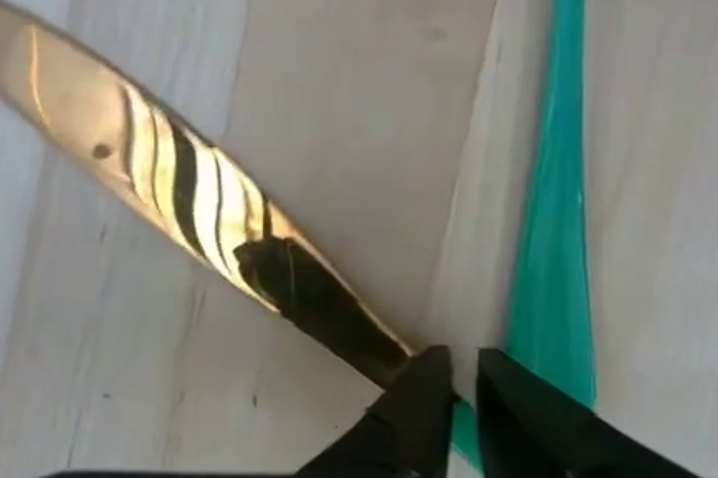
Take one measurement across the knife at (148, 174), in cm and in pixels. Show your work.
Physical size ≈ 1.9 cm
Opposite edges: (126, 203), (188, 126)
Apparent size = √((188 − 126)² + (203 − 126)²) = 99 px
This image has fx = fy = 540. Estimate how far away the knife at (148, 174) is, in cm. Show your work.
Distance from the camera = focal length × physical size ÷ apparent size = 540 × 1.9 ÷ 99 = 10.4 cm
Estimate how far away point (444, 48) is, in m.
0.107
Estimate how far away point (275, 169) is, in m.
0.106
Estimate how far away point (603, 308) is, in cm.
11.4
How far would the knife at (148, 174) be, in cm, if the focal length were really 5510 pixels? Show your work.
Distance from the camera = focal length × physical size ÷ apparent size = 5510 × 1.9 ÷ 99 = 105.7 cm
